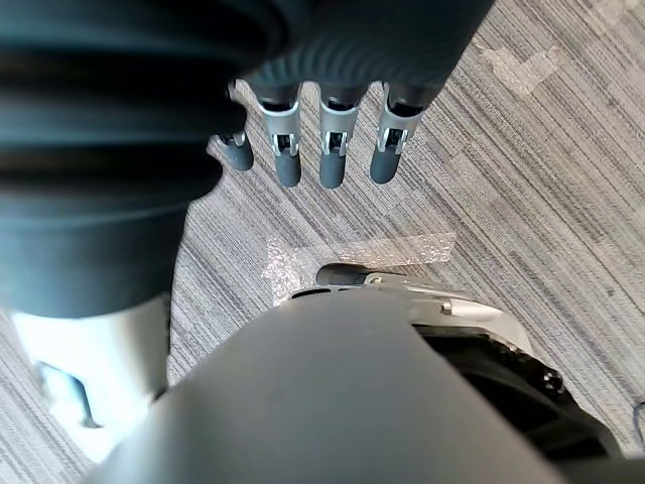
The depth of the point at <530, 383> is 182 millimeters.
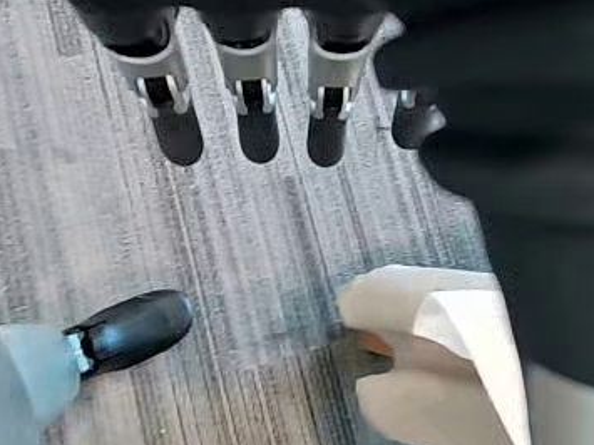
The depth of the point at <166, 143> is 169 millimeters.
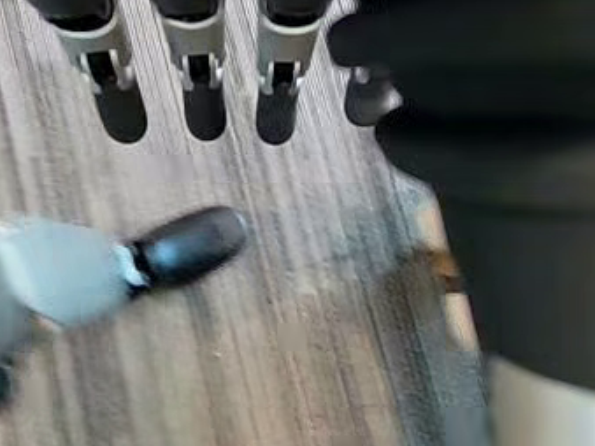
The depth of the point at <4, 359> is 269 millimeters.
